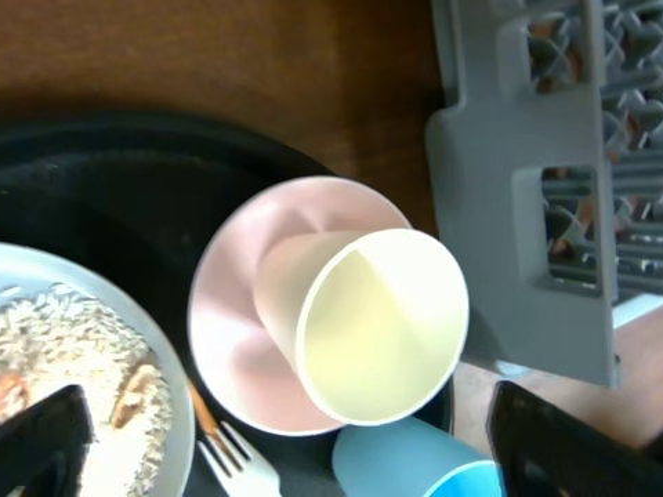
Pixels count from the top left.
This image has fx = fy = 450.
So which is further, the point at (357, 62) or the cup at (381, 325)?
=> the point at (357, 62)
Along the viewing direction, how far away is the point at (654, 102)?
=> ~348 mm
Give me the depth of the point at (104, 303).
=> ~199 mm
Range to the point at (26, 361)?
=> ~180 mm
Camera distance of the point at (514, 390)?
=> ~90 mm
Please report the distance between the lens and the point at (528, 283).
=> ~254 mm
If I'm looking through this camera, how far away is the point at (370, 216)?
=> ~217 mm
